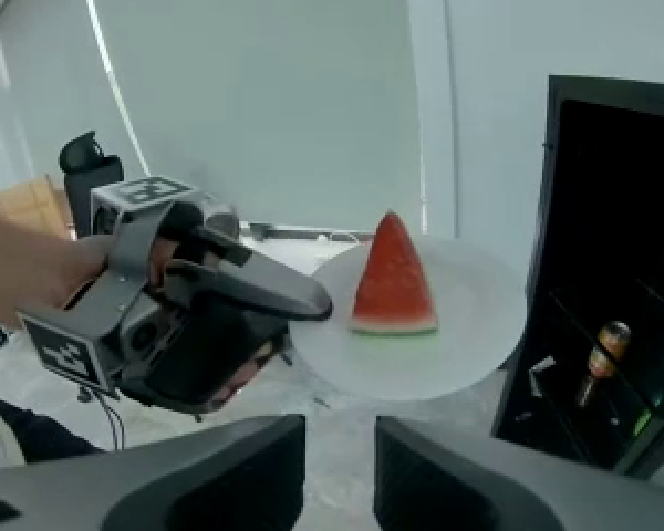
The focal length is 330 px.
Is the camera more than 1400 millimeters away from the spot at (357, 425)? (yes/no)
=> No
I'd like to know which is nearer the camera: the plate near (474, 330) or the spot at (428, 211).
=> The plate near (474, 330)
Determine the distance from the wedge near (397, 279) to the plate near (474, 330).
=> 52 millimeters
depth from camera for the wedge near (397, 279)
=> 187 millimeters
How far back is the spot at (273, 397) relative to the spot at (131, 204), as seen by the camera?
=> 1071 millimeters
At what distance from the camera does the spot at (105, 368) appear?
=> 157 millimeters
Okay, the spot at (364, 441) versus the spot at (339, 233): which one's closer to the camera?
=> The spot at (364, 441)
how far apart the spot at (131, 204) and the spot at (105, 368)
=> 103 millimeters
